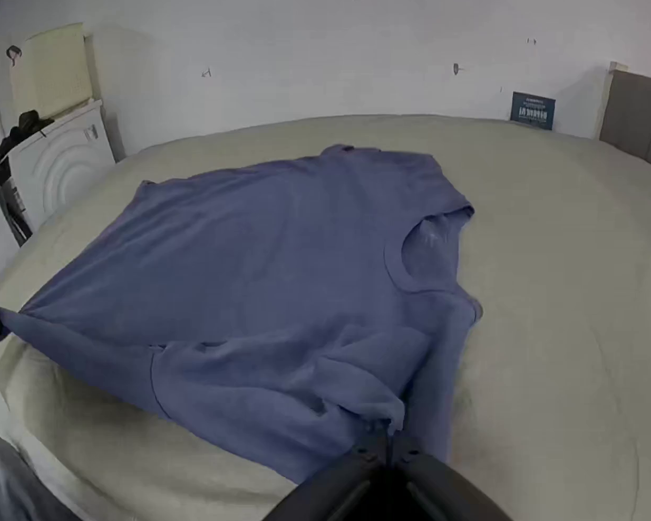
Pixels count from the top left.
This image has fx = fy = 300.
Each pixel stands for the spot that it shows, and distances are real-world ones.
The distance from the spot at pixel x=232, y=84 to the spot at pixel x=323, y=261 is 1151 mm.
The spot at pixel x=373, y=263 lies at roughly 286 mm from the camera.
In the comparison between the spot at pixel x=323, y=261 and the spot at pixel x=446, y=106, the closer to the camera is the spot at pixel x=323, y=261.
Weighing the spot at pixel x=232, y=84 against the spot at pixel x=589, y=210 for camera distance, the nearer is the spot at pixel x=589, y=210.
